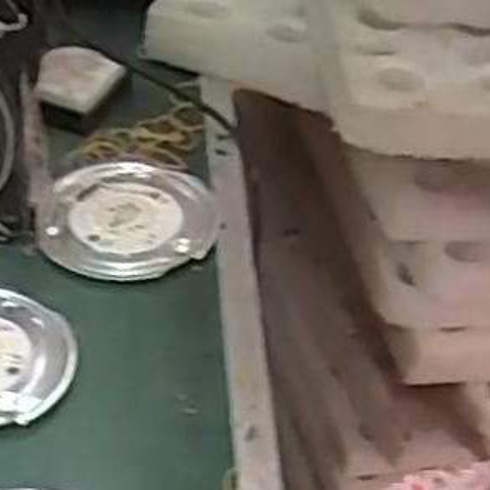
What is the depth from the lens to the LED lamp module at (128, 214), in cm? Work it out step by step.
Edge pixels: (38, 216), (218, 216)
True span parallel to the image plane: about 10.5 cm
Span in the image = 218 - 38 = 180 px
Focal length: about 950 px
Distance = focal length * true span / span in the image = 950 * 10.5 / 180 = 55.4 cm
